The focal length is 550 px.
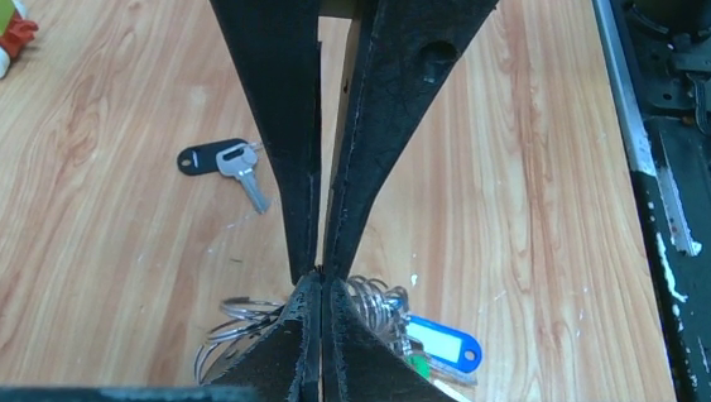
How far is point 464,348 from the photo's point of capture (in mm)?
289

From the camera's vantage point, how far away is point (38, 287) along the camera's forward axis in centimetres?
29.9

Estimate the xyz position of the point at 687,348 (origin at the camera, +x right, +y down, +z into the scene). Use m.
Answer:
(0.180, 0.080, 0.300)

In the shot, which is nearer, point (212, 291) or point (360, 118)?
point (360, 118)

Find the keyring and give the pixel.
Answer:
[231,328]

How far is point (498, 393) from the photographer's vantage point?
28.1 centimetres

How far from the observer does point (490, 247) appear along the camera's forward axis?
12.93 inches

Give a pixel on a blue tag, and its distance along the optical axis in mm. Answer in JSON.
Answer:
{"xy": [442, 343], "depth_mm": 289}

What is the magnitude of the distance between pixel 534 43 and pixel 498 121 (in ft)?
0.295

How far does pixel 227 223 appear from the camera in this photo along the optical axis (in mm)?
328

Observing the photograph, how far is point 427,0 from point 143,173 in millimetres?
295

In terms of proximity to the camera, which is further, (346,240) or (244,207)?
(244,207)

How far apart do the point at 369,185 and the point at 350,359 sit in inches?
1.90

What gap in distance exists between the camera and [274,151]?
0.121 metres

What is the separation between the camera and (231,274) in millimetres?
310

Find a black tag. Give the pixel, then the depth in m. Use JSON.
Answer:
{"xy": [201, 158], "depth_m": 0.351}

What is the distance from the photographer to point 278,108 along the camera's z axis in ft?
0.369

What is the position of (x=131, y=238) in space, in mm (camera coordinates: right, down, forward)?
(-134, 22, 320)

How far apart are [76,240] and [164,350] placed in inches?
3.62

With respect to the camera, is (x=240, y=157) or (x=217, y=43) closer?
(x=240, y=157)
